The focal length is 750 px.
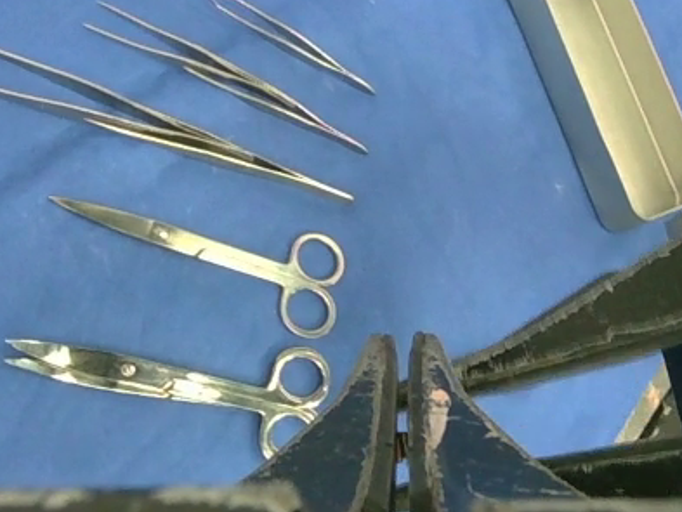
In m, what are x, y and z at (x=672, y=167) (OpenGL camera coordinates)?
(0.226, 0.060, -0.491)

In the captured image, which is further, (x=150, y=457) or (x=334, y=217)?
(x=334, y=217)

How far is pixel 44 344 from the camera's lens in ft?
1.016

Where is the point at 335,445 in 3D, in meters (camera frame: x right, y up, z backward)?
(0.000, -0.022, -0.089)

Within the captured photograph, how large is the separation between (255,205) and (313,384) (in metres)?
0.090

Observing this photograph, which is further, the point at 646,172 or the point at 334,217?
the point at 646,172

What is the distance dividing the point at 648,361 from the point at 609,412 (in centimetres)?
4.8

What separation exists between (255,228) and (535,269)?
17.0 cm

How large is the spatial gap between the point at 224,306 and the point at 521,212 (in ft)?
0.628

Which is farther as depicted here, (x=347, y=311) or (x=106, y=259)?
(x=347, y=311)

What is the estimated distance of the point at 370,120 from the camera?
0.410 m

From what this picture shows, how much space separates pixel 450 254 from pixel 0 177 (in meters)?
0.220

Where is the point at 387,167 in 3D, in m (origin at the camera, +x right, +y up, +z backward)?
(0.026, 0.048, -0.406)

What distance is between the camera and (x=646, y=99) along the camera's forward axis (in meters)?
0.501

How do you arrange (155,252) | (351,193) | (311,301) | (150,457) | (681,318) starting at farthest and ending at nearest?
1. (351,193)
2. (311,301)
3. (155,252)
4. (150,457)
5. (681,318)

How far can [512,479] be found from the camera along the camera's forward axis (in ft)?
0.248

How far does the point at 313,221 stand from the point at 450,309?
0.088 metres

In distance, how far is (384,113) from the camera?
415 millimetres

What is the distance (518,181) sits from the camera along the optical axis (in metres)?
0.446

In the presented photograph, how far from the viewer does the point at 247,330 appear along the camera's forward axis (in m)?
0.348

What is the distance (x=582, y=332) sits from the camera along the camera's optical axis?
138 mm

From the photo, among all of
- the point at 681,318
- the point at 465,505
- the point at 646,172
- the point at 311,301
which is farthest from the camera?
the point at 646,172

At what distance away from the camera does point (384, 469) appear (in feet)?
0.270
